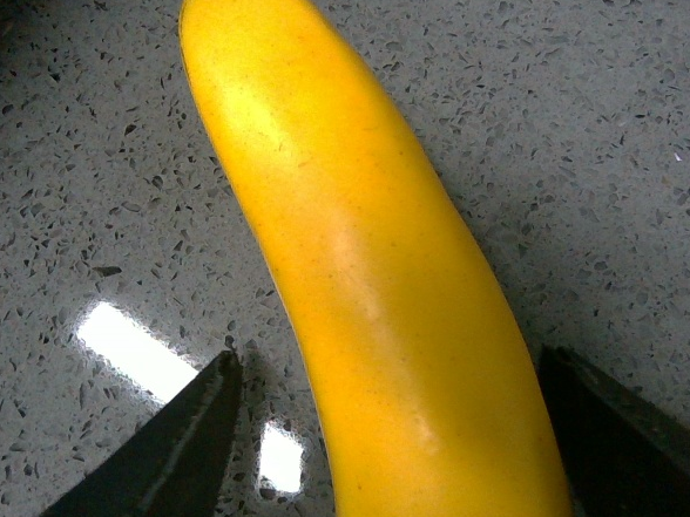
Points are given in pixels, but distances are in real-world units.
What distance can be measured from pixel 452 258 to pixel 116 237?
3.30 inches

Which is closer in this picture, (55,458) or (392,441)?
(392,441)

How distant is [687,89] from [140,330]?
0.153m

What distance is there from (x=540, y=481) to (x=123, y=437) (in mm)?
88

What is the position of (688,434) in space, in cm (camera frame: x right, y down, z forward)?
(5.4, 2.8, 7.4)

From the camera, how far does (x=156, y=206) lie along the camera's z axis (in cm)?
11.8

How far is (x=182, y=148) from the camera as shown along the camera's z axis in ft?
0.398

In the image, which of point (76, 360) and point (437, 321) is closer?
point (437, 321)

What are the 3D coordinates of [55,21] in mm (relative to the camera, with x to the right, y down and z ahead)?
(-82, -67, 129)

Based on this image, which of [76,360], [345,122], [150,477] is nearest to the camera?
[150,477]

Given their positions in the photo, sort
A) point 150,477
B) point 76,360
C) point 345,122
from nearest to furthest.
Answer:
1. point 150,477
2. point 345,122
3. point 76,360

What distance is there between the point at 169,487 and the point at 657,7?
16.4cm

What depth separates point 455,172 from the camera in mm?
119

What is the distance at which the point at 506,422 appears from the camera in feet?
0.237

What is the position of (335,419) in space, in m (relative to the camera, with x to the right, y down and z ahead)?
(-0.002, 0.027, 0.079)

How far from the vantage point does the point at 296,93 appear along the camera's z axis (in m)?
0.088

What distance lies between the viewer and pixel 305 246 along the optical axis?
8.1cm

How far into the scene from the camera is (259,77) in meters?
0.090

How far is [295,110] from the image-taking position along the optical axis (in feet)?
0.286

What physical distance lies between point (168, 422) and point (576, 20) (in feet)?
0.462

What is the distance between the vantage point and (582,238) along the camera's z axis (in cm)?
11.5

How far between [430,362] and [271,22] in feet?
0.243

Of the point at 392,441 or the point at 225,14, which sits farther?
the point at 225,14
